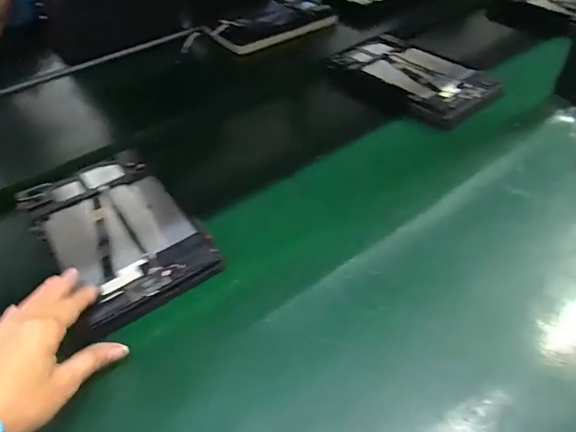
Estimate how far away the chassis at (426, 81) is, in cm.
69.0
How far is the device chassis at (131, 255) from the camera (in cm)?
47.7
